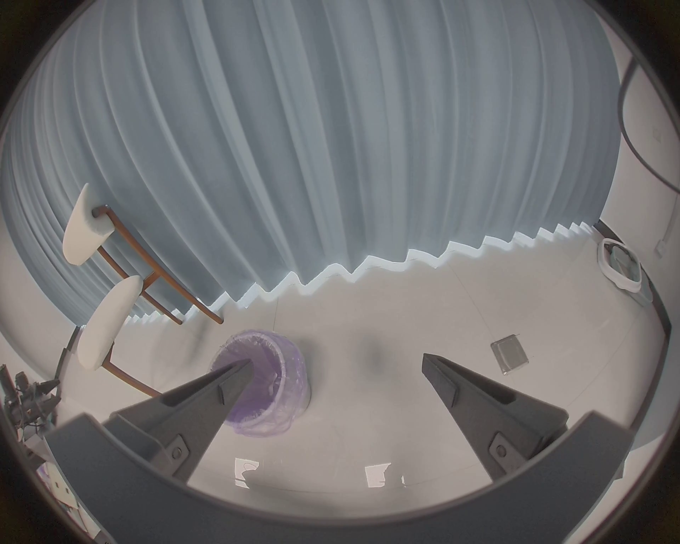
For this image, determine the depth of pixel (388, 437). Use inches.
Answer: 15.0 inches or so.
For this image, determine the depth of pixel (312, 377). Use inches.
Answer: 21.7 inches or so.
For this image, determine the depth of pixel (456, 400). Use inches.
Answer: 2.5 inches or so.
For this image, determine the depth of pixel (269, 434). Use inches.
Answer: 11.7 inches or so.
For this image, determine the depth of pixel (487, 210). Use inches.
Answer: 24.3 inches or so.
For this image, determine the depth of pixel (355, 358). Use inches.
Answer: 22.4 inches or so.
